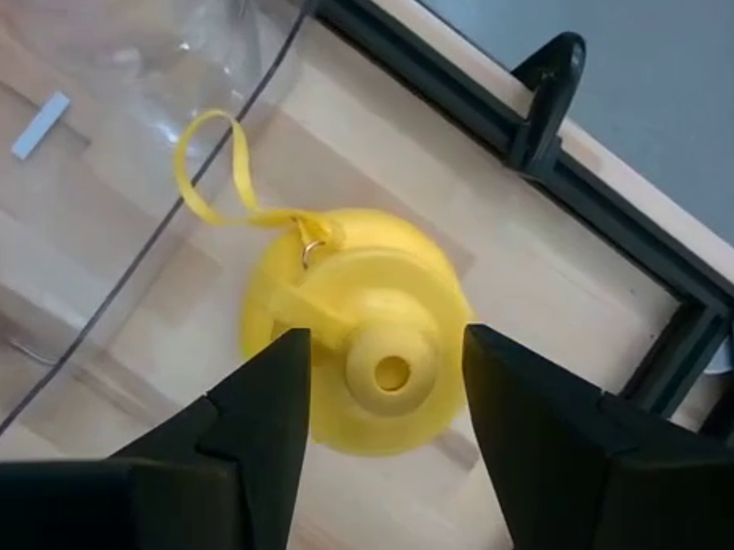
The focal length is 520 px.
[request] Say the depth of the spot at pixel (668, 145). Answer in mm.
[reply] 1254
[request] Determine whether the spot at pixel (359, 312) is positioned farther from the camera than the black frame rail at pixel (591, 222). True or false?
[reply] False
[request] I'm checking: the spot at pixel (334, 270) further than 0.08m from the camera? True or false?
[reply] True
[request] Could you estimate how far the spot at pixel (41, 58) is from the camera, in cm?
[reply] 26.7
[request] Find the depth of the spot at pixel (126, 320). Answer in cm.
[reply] 27.8
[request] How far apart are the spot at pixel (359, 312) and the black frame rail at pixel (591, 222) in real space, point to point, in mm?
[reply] 229
